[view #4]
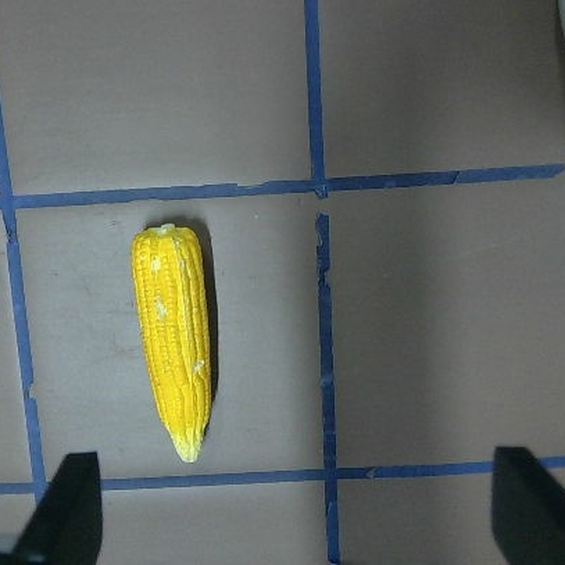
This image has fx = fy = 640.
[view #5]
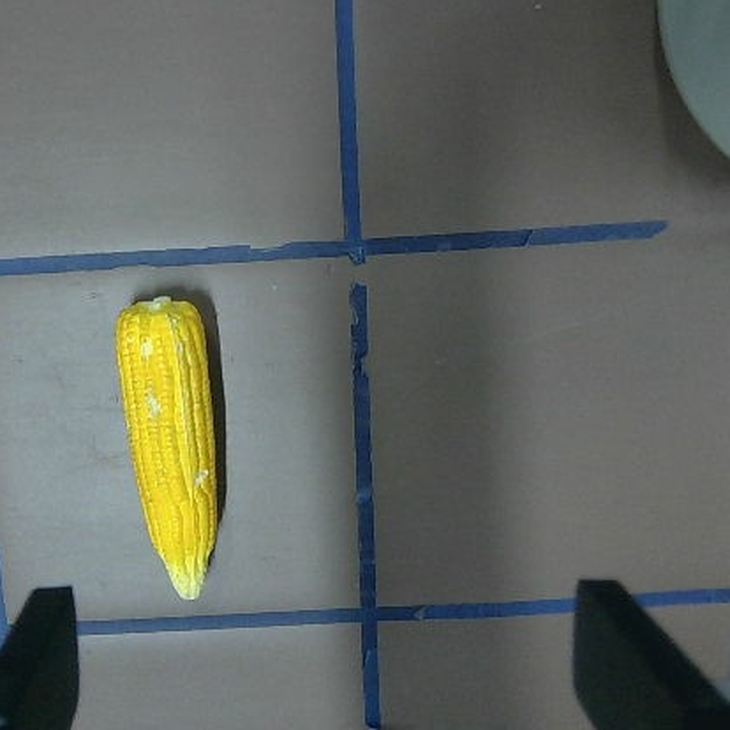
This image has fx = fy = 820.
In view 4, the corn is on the left.
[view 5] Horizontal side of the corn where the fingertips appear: right
